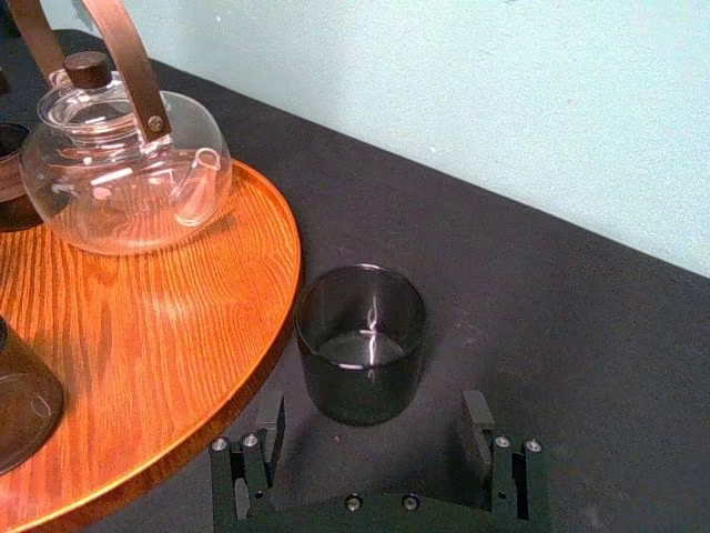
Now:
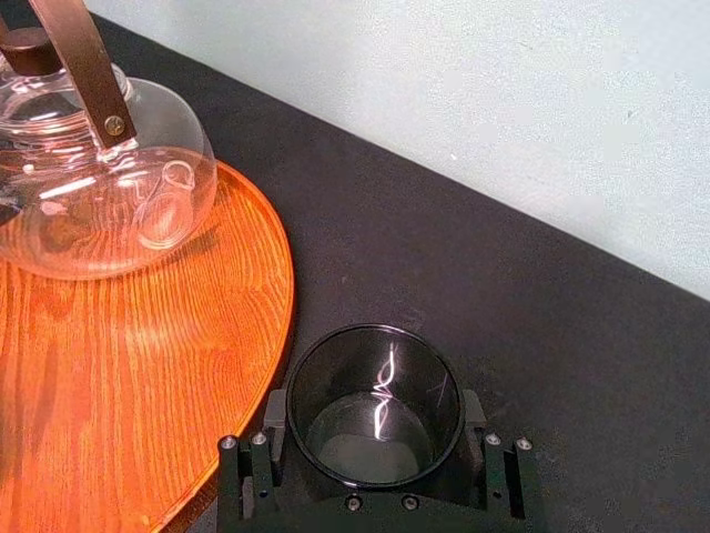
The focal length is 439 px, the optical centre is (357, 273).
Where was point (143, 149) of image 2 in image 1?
[174, 146]
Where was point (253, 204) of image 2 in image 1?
[262, 192]
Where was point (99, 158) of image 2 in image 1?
[141, 150]
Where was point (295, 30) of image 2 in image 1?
[292, 48]
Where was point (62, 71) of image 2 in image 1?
[110, 85]
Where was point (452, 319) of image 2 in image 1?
[431, 274]
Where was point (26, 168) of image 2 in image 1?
[85, 160]
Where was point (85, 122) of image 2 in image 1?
[130, 123]
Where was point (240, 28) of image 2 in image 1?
[244, 48]
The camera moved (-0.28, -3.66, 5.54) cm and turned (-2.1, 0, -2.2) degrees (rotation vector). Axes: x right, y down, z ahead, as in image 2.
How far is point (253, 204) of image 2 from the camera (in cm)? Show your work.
In image 1: (262, 192)
Lens distortion: small
Corrected for the turn = (262, 192) rotated by (2.1, 0, 2.2) degrees = (265, 172)
Parallax in y = 172 - 204 = -32 px
Pixels from centre = 172 - 273 = -101 px
Depth = (focal length * move down - pixels from centre * move ahead) / parallax = (439 * (-3.66) - (-101) * 5.54) / (-32) = (-1606.74 - (-559.54)) / (-32) = -1047.2 / (-32) = 32.7 cm
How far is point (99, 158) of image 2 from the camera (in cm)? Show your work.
In image 1: (141, 150)
Lens distortion: small
Corrected for the turn = (141, 150) rotated by (2.1, 0, 2.2) degrees = (144, 124)
Parallax in x = 144 - 99 = 45 px
Pixels from centre = 144 - 357 = -213 px
Depth = (focal length * move right - pixels from centre * move ahead) / parallax = (439 * (-0.28) - (-213) * 5.54) / 45 = (-122.92 - (-1180.02)) / 45 = 1057.1 / 45 = 23.5 cm
